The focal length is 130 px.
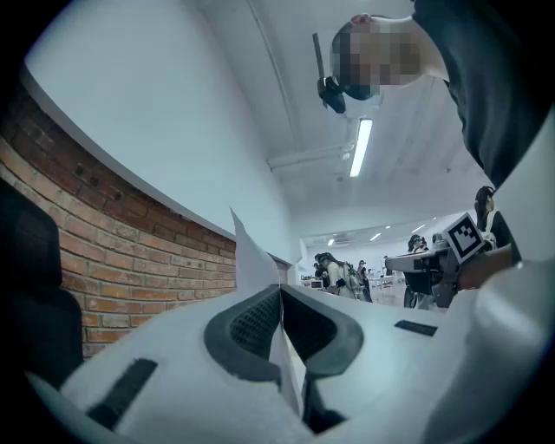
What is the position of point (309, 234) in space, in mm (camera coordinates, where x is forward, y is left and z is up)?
(3126, -811, -390)

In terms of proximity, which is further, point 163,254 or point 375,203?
point 375,203

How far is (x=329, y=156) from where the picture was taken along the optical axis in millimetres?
1811

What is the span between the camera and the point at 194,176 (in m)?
0.600

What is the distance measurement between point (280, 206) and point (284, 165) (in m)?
0.789

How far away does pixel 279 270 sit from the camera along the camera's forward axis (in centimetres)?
230.3

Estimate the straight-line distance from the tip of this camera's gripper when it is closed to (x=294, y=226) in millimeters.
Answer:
3251

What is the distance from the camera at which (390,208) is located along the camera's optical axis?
260.2cm

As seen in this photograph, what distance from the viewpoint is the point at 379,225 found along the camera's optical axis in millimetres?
2588

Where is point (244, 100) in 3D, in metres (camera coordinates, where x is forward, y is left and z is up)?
(1.310, 0.410, 1.527)

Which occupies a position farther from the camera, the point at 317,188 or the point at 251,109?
the point at 317,188

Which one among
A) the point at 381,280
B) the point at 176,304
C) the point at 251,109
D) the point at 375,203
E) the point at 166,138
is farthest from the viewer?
the point at 381,280

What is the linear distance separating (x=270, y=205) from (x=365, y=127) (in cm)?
177.6

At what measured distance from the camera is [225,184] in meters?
0.863

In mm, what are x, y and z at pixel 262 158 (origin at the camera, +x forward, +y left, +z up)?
(1758, 195, 864)

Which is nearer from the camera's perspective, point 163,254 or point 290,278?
point 163,254

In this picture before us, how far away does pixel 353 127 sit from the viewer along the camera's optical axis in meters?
1.453

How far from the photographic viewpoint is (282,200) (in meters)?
2.713

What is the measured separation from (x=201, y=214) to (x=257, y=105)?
1.716 m

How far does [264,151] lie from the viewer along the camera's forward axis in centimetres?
193.7

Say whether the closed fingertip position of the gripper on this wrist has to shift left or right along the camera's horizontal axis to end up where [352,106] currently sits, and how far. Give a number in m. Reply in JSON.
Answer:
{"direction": "right", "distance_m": 0.960}

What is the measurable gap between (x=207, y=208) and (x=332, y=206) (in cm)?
308.8

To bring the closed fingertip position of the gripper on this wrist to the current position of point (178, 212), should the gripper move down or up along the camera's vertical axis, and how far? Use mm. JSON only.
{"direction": "up", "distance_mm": 87}

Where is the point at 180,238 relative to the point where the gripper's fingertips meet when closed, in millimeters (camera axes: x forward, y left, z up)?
(503, 524, -57)

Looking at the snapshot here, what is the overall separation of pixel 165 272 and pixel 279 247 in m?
1.645

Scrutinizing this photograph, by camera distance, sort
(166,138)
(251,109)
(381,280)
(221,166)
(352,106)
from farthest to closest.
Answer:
(381,280), (251,109), (352,106), (221,166), (166,138)

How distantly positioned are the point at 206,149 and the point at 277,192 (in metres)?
1.706
